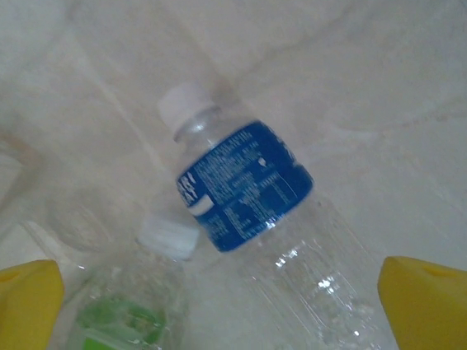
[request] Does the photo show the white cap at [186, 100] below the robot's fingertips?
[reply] no
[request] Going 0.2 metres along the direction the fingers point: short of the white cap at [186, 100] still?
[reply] no
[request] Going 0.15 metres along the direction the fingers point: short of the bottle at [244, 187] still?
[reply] no
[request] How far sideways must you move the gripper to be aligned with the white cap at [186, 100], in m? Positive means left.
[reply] 0.018
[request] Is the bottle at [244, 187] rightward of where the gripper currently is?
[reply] yes
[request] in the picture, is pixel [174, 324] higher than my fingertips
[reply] no
